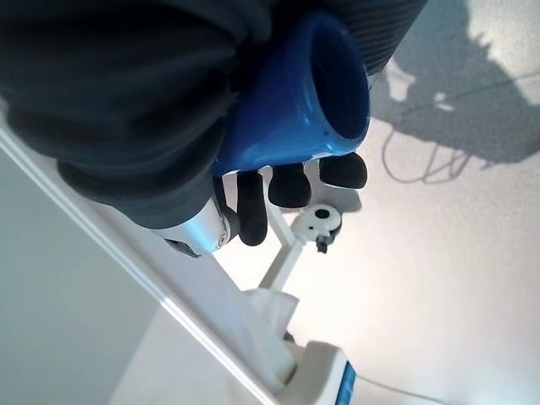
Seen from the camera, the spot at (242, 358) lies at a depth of 10.4 in.
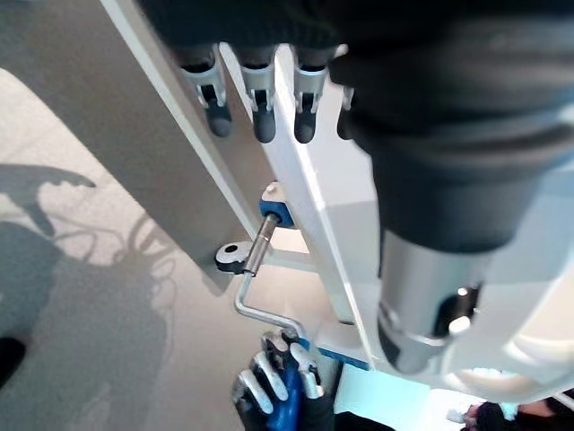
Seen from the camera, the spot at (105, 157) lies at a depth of 20.4 in.
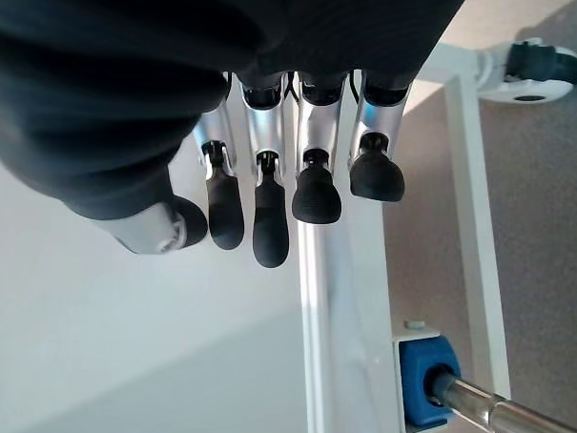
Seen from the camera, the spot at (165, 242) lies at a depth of 3.3 in.
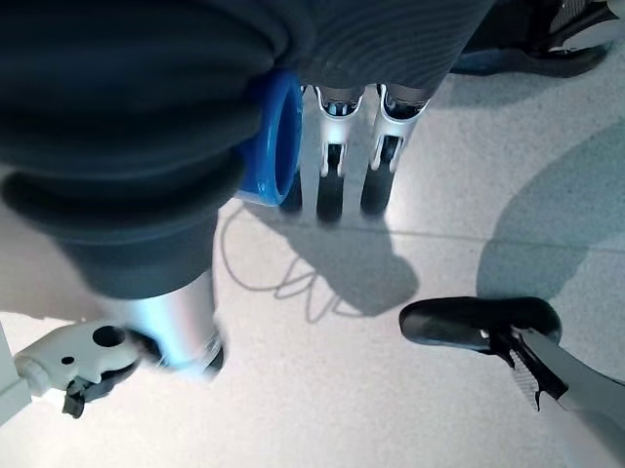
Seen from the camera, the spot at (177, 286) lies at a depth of 4.7 in.
